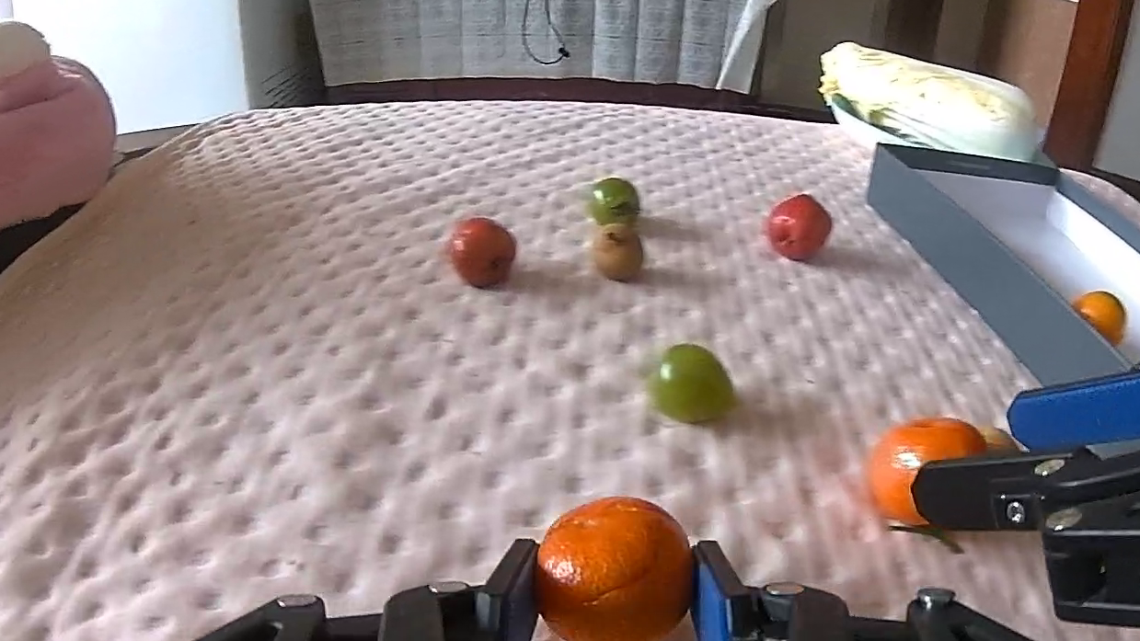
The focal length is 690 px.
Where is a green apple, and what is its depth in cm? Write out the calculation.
Location: (690, 383)
Edges: (657, 366), (732, 410)
Size in the image = √((732 - 657)² + (410 - 366)²) = 87 px
True size ≈ 3.1 cm
Depth = focal length · true size / size in the image = 690 · 3.1 / 87 = 24.6 cm
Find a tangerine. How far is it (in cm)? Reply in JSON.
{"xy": [615, 547], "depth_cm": 13.5}
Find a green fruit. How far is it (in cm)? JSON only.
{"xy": [615, 200], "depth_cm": 34.8}
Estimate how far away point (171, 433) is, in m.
0.218
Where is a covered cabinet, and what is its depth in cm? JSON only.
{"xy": [527, 28], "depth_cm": 160.4}
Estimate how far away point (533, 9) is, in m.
1.570
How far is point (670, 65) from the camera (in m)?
1.677
